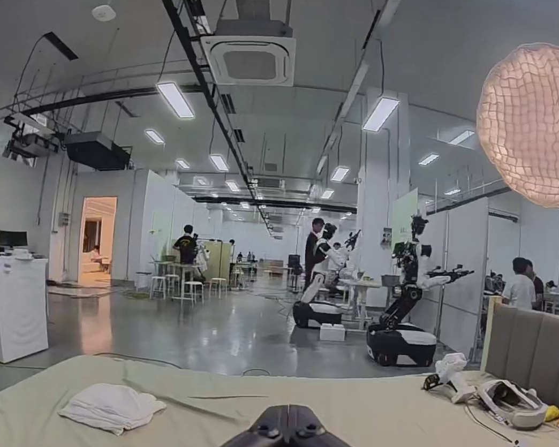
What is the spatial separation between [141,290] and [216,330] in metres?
3.508

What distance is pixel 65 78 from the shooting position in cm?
597.0

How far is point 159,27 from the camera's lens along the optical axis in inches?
190.12

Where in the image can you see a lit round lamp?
(546, 128)

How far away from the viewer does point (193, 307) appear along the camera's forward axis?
17.272 ft

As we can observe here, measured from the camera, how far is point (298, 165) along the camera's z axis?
31.144ft

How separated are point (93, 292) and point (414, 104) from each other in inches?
345.10

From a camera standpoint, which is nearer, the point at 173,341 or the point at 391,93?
the point at 173,341

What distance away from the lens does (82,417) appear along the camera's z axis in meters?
0.597

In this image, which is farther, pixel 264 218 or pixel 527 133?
pixel 264 218

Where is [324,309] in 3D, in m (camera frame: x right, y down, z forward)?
(0.633, 1.186, 4.078)

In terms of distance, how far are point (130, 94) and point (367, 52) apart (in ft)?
12.950

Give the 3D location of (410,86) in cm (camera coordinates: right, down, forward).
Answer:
(295.8, -332.5, 632.2)

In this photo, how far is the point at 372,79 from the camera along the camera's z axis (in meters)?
6.365

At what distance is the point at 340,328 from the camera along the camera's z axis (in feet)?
11.813

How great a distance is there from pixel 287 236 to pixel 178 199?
320.0cm

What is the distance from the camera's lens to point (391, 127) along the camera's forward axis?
6.754 meters

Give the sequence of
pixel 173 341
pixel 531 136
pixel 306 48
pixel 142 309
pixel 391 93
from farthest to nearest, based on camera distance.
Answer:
pixel 391 93, pixel 306 48, pixel 142 309, pixel 173 341, pixel 531 136
